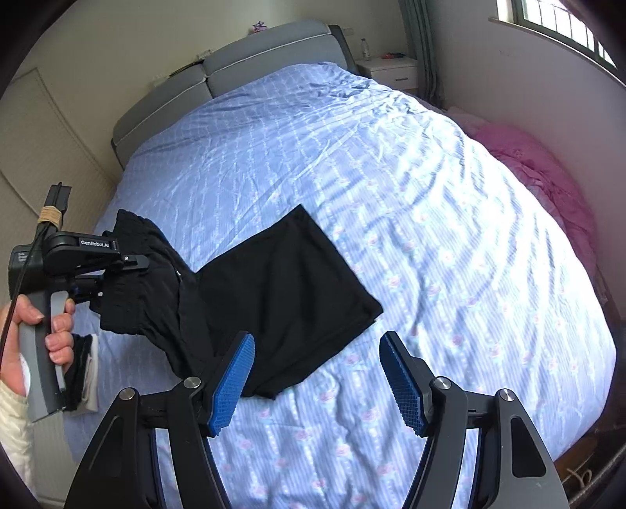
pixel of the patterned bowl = no patterned bowl in this image
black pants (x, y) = (274, 290)
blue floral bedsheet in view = Y
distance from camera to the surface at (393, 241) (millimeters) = 397
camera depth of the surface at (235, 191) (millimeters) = 588
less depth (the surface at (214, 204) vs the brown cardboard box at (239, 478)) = brown cardboard box not found
